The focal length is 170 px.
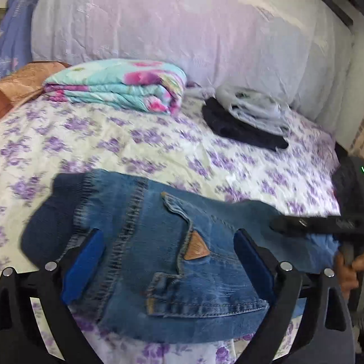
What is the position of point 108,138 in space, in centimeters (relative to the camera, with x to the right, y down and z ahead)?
(-13.2, -7.9, 28.4)

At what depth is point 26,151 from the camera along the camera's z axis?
191 mm

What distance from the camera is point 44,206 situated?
10.9 cm

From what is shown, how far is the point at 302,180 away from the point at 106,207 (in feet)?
1.734

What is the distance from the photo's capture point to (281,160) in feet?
1.587

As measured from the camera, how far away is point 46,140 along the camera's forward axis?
228 millimetres

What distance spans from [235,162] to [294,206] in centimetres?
16.4

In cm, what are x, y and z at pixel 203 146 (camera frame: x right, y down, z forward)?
(4.6, -7.5, 36.4)

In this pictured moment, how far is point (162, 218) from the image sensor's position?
0.131 m

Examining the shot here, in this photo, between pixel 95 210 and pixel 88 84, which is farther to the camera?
pixel 88 84

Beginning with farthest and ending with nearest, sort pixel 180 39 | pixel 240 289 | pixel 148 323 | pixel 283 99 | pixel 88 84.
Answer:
pixel 283 99, pixel 180 39, pixel 88 84, pixel 240 289, pixel 148 323

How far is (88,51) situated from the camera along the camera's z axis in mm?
585

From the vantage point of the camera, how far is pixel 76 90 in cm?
39.1

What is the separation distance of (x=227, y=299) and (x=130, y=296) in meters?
0.071

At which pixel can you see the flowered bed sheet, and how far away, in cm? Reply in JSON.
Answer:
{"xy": [115, 140], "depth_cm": 28.4}

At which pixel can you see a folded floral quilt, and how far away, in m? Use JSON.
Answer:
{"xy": [120, 84], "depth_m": 0.399}

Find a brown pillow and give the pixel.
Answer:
[3, 93]

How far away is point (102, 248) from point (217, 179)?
0.759 feet

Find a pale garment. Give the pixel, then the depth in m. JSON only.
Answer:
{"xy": [252, 109], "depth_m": 0.445}

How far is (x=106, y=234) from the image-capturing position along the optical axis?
0.115 m

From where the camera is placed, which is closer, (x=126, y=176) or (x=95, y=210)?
(x=95, y=210)
